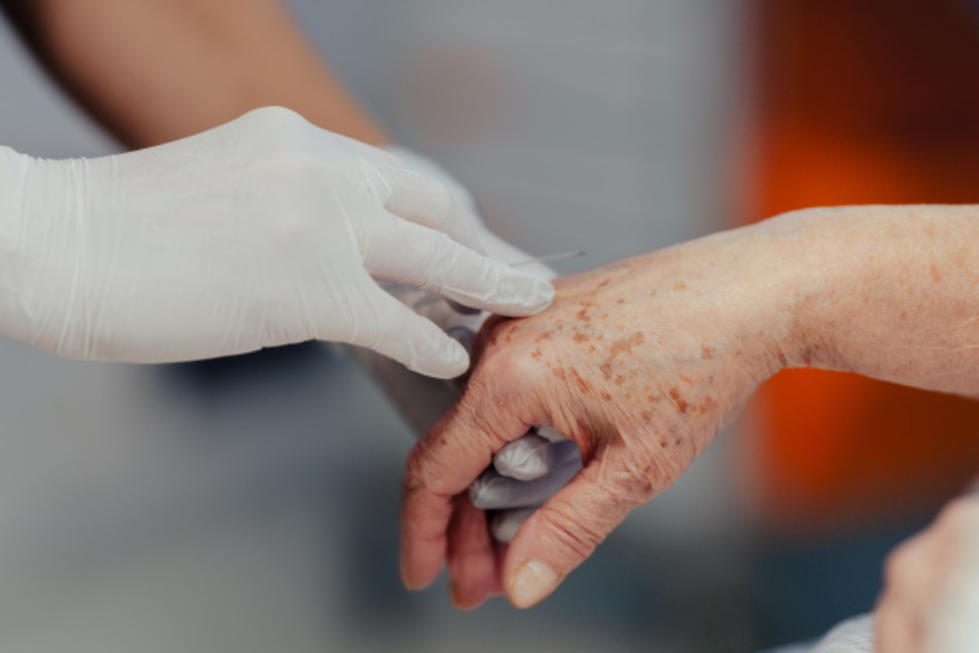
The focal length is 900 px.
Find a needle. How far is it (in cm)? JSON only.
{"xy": [549, 258], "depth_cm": 36.6}
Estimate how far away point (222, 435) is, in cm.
48.1
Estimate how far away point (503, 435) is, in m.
0.338
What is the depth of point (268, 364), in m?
0.493
